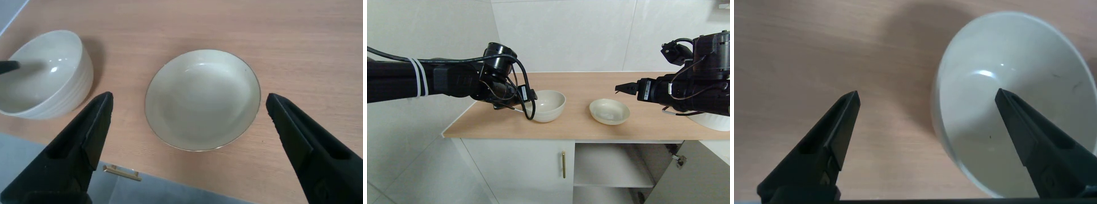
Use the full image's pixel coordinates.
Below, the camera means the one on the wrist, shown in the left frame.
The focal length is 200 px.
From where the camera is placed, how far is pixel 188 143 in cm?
24.5

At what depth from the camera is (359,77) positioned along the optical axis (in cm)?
25.4

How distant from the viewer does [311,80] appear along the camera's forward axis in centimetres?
26.6

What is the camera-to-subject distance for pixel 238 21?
0.36m

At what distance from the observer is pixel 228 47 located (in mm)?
327

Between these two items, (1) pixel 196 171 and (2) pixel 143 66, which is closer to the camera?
(1) pixel 196 171

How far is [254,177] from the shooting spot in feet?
0.71

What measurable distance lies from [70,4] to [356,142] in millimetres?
662

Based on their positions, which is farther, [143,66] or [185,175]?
[143,66]

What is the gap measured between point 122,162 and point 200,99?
0.438 feet

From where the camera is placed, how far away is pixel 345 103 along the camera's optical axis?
24.1 centimetres

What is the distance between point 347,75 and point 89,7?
0.55m

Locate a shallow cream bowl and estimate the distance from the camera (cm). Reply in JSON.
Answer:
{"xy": [202, 100], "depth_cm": 28.3}

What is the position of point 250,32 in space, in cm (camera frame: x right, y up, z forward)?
(11.3, 11.5, 33.6)

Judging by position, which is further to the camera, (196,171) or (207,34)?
(207,34)

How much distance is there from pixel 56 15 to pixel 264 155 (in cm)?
59.5

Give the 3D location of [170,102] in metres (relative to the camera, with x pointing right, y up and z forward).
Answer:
(-0.016, 0.000, 0.292)

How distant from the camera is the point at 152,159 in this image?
0.825ft

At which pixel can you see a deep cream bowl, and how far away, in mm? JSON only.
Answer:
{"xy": [41, 76], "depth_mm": 337}
